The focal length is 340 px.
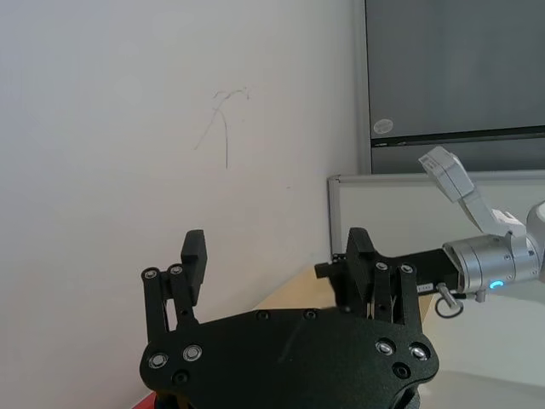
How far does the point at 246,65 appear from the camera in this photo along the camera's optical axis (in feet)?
2.163

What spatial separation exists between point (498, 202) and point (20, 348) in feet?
3.054

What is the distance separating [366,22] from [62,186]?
1044 millimetres

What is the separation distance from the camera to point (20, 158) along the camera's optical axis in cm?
35.5

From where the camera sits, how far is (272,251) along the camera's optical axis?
76.3 centimetres

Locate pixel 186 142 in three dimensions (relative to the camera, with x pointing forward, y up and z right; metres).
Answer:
(0.543, 0.106, -0.141)

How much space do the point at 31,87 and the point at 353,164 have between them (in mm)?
947

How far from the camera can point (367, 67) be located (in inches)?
43.40

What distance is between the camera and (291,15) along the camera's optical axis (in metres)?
0.782

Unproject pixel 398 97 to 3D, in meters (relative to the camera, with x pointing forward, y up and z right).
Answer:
(1.069, 0.354, 0.400)

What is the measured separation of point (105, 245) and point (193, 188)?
173mm

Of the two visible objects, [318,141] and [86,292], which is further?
[318,141]

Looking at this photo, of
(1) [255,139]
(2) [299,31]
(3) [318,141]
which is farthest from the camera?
(3) [318,141]

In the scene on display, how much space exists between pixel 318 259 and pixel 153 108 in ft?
2.068

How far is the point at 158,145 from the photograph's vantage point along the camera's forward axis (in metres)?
0.499

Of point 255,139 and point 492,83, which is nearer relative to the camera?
point 255,139

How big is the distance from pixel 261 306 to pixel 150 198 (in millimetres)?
253

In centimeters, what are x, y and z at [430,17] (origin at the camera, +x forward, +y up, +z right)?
(97.7, 56.1, 46.2)

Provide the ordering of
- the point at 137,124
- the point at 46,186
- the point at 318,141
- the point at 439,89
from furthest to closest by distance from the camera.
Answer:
the point at 439,89 > the point at 318,141 > the point at 137,124 > the point at 46,186

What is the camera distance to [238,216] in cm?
66.4

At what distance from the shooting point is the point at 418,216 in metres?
0.886

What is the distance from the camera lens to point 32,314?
0.373 metres

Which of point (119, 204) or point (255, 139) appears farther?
point (255, 139)
